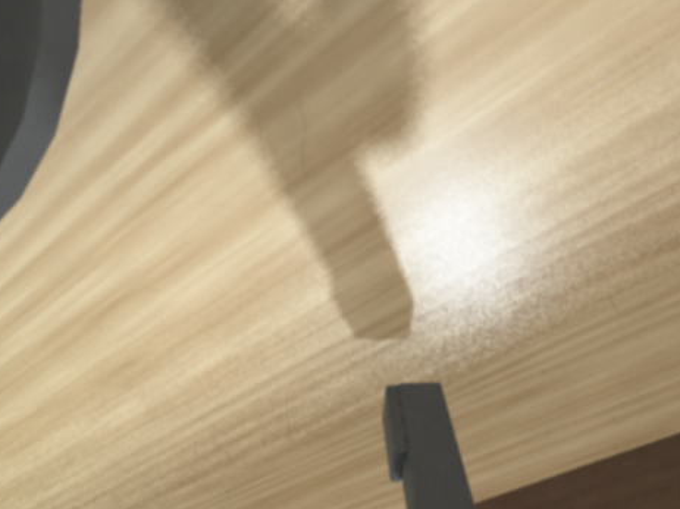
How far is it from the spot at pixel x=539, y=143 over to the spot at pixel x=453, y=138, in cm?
1.3 centimeters

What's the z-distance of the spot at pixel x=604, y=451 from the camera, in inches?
6.4 inches

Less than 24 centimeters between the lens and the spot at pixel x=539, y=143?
Yes

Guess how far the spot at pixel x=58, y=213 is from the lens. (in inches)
3.9 inches

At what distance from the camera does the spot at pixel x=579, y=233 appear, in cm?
11.1 centimeters

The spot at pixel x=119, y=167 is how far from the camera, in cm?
9.4 centimeters

